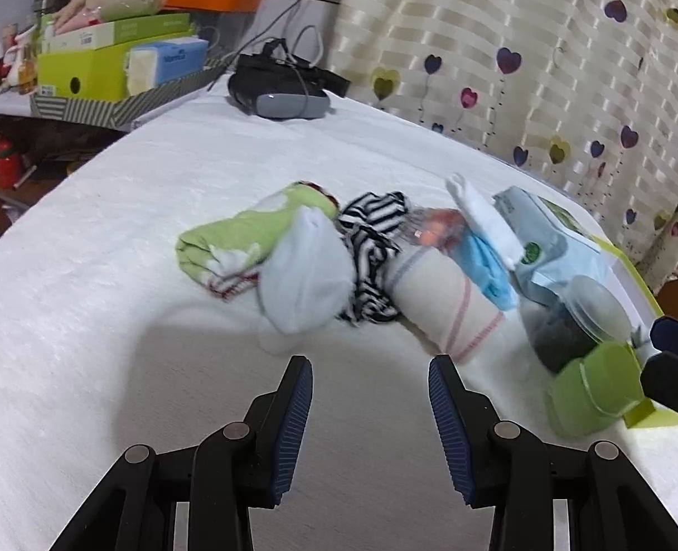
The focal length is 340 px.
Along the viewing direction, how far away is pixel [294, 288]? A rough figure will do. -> ~17cm
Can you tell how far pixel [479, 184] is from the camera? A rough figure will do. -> ~45cm
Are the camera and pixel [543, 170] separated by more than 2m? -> nope
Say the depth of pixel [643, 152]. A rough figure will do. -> ~62cm
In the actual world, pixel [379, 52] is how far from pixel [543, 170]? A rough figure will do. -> ~51cm
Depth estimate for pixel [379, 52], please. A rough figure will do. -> ~60cm
